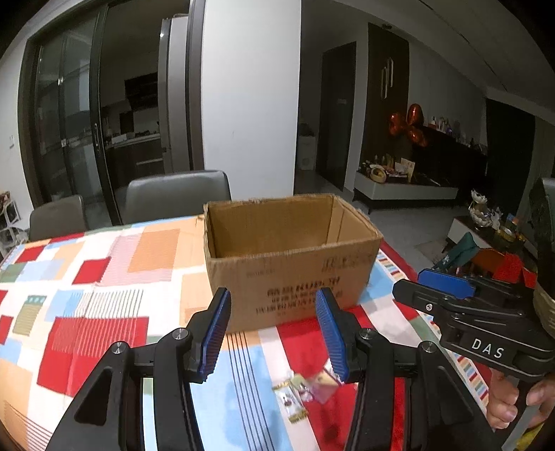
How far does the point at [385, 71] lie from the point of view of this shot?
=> 178 cm.
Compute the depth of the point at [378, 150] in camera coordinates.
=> Maybe 235 cm.
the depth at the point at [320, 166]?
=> 350 cm or so.
